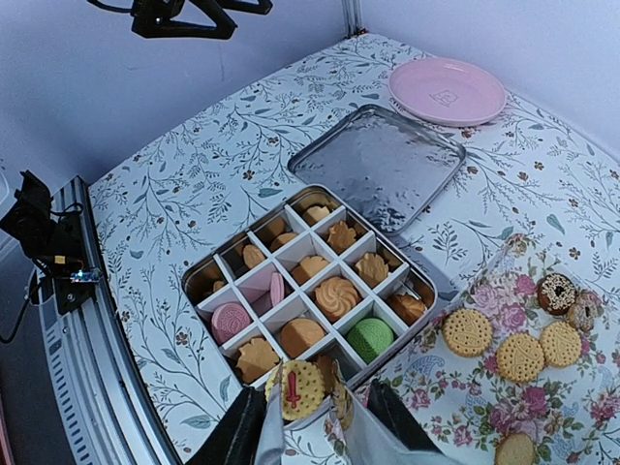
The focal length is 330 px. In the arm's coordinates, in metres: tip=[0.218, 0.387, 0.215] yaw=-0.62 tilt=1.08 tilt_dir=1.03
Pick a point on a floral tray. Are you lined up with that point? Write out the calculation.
Floral tray: at (466, 406)
Spot straight below the gripper: (352, 423)
Offset right in the image ≈ 0.103 m
Offset up in the image ≈ 0.001 m
Image right, in the arm's axes = (cos(yaw), sin(yaw)) = (cos(-0.62), sin(-0.62)) = (0.814, -0.581)
Image up, in the arm's axes = (-sin(yaw), cos(yaw)) = (0.581, 0.814)
Move = offset right × image right + offset up × image up = 0.103 × (0.814, -0.581) + 0.001 × (0.581, 0.814) = (0.084, -0.059) m
New position = tip + move = (0.218, 0.387) + (0.084, -0.059) = (0.302, 0.328) m
Length of the move = √(0.084² + (-0.059)²) = 0.103 m
Lined up (within 0.02 m)? 0.103 ≥ 0.02, so no
